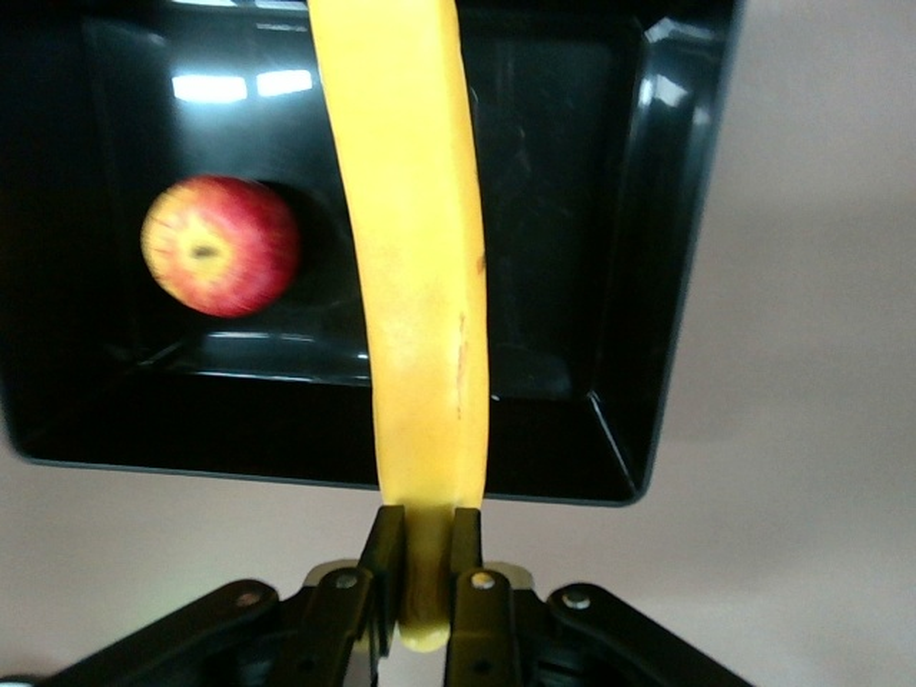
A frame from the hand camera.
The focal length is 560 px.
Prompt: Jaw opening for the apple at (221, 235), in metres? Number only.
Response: 0.075

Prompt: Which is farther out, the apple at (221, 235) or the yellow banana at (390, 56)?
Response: apple

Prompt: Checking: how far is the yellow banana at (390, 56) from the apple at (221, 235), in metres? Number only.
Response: 0.182

